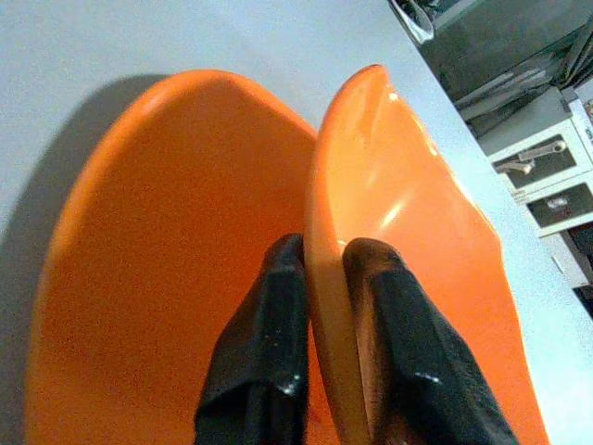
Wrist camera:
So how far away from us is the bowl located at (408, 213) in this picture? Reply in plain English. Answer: The camera depth at the bowl located at (408, 213) is 20.3cm.
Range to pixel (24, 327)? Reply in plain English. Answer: The photo places pixel (24, 327) at a depth of 8.3cm.
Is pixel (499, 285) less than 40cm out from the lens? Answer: yes
